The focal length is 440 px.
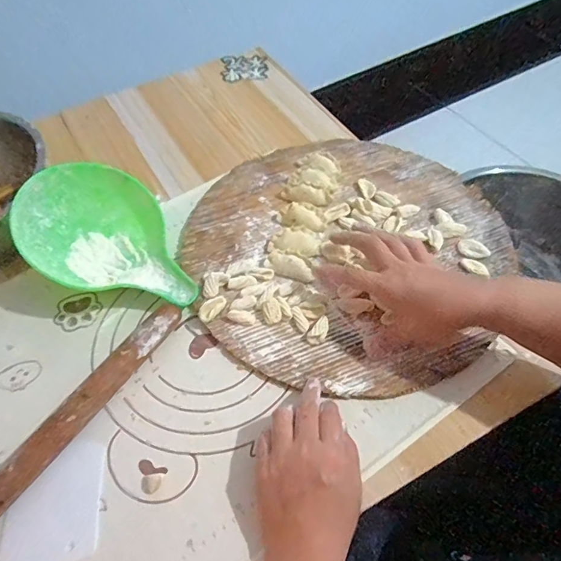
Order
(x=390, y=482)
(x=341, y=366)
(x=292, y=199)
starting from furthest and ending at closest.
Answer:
(x=292, y=199) → (x=341, y=366) → (x=390, y=482)

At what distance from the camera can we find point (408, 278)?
38.5 centimetres

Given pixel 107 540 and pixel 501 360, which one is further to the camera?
pixel 501 360

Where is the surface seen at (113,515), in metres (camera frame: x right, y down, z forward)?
(-0.140, 0.197, 0.344)

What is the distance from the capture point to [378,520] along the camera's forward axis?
1.303ft

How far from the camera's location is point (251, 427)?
39.1cm

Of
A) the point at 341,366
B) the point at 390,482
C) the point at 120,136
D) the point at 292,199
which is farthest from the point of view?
the point at 120,136

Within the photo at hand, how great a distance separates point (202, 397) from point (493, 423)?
0.27 meters

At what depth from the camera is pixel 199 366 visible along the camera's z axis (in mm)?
428

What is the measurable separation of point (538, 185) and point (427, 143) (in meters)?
0.98

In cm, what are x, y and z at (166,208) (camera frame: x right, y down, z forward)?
(-14.1, -8.7, 55.3)

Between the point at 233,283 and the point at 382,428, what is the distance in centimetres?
20.9

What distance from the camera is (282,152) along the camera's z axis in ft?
1.99

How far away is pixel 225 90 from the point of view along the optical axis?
721 millimetres

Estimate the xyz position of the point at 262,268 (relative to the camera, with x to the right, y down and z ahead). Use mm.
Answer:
(-20, -11, 479)

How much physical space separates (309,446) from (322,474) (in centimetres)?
2.4

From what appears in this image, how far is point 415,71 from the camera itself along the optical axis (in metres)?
1.67

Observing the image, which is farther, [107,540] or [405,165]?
[405,165]

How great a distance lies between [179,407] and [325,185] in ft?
1.01

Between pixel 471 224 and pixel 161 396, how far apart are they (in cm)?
39.0

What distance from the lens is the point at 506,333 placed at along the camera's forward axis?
1.181ft

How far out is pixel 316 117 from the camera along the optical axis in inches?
26.59

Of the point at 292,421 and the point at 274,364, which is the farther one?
the point at 274,364
